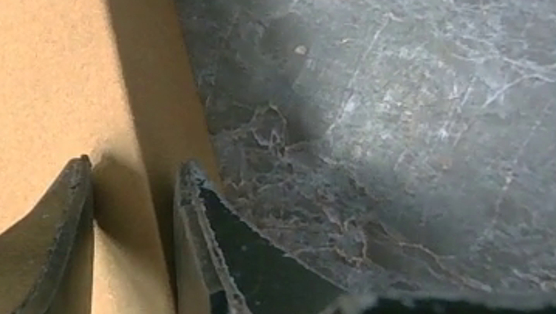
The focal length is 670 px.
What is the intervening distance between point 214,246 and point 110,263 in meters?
0.058

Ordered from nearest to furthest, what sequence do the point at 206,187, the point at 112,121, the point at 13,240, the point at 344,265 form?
the point at 13,240 → the point at 206,187 → the point at 112,121 → the point at 344,265

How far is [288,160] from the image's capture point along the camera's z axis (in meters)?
0.178

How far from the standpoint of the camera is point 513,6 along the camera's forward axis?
0.490ft

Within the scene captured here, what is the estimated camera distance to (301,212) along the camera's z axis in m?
0.176

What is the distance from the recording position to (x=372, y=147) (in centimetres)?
16.6

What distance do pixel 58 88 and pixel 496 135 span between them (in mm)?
96

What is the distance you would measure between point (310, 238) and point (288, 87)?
3.9 centimetres

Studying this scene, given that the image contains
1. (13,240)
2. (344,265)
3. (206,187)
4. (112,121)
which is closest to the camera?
(13,240)

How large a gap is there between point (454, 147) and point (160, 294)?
0.071m

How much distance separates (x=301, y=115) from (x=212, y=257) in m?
0.088

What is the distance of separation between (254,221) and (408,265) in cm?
4.1

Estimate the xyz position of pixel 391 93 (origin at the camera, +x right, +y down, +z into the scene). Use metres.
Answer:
(0.025, -0.015, 0.163)

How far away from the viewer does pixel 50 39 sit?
15.0cm

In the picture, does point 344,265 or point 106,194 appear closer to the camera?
point 106,194

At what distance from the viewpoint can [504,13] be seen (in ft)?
0.493

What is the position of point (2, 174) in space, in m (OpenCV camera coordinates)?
(-0.068, 0.005, 0.158)

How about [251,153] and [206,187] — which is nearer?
[206,187]

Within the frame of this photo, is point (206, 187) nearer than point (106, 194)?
Yes

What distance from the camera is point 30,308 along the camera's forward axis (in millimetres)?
68

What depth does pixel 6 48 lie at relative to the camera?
0.511 feet

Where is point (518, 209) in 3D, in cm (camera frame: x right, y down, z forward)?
(4.8, 1.0, 15.0)

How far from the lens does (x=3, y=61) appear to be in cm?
15.7
